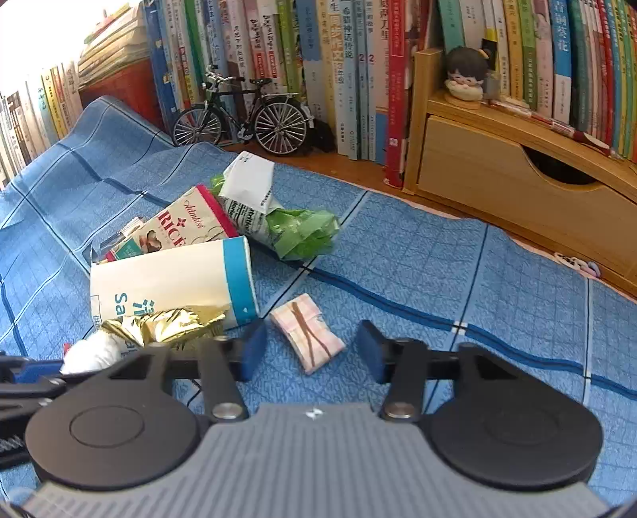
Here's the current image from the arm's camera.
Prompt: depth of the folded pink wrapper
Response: 15.5 cm

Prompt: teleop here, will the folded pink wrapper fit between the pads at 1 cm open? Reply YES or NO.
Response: NO

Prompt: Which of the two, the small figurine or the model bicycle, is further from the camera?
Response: The model bicycle

